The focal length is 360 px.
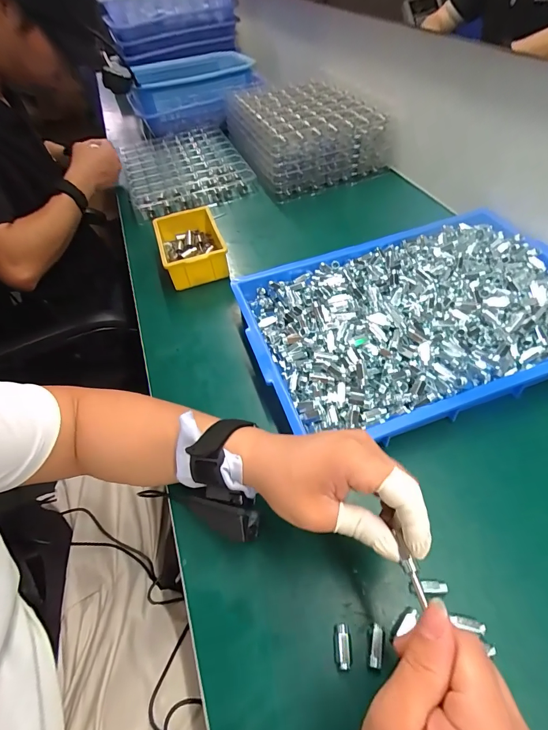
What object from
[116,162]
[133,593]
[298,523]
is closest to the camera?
[298,523]

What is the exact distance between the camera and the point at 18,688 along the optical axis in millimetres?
307

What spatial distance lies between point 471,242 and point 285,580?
19.60 inches

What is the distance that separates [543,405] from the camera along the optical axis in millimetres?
386

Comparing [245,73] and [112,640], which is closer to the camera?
[112,640]

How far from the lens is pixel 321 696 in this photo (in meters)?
0.262

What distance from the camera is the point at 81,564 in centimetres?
43.3

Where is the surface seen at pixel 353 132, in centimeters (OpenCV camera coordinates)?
(15.0, -44.0, 67.4)

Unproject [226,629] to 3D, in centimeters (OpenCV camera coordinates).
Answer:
(-4.0, 22.0, 29.5)

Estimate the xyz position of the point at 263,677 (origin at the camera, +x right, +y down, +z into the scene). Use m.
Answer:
(-0.008, 0.240, 0.273)

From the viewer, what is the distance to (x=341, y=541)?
1.075 feet

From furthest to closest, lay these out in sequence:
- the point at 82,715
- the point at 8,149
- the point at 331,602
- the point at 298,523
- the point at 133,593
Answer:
the point at 8,149, the point at 133,593, the point at 82,715, the point at 331,602, the point at 298,523

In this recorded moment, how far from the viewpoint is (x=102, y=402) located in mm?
357

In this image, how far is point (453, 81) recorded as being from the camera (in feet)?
1.974

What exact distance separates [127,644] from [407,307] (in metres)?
0.500

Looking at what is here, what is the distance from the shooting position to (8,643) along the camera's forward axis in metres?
0.319

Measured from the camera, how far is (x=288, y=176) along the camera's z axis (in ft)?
2.268

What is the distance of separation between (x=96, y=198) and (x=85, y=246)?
15.9cm

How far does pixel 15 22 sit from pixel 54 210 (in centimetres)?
27.3

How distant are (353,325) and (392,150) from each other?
1.724 feet

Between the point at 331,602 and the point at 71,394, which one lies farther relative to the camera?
the point at 71,394

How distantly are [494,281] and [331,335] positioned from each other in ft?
0.733

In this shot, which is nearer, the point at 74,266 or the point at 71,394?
the point at 71,394
